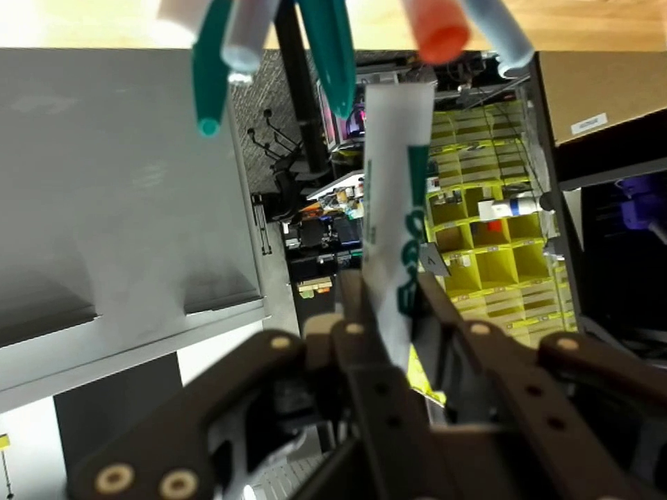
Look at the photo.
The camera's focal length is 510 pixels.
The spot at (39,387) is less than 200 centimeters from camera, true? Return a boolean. true
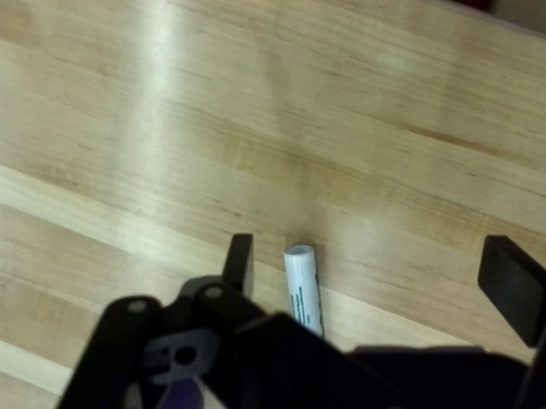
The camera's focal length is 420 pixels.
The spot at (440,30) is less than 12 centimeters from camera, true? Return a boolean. false
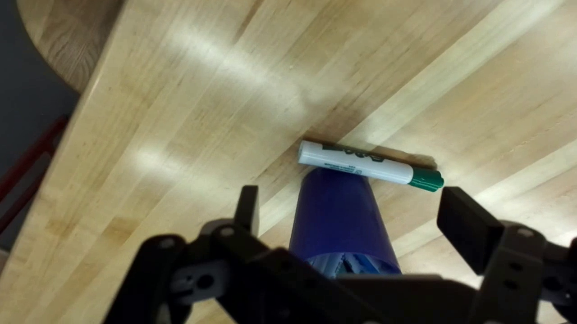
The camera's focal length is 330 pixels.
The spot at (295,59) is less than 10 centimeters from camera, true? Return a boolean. false
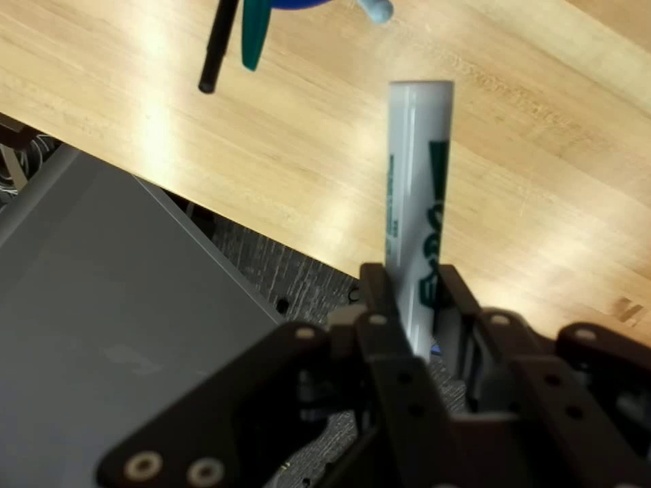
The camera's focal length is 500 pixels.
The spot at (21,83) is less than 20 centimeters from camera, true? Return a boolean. false
